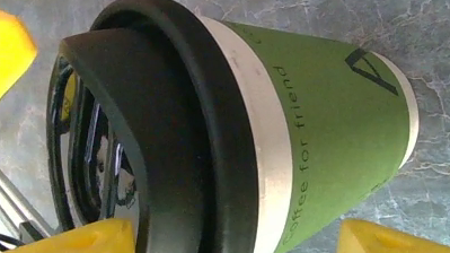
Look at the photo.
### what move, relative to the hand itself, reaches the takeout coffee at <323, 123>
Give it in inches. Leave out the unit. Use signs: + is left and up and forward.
(-0.9, 0.4, 1.2)

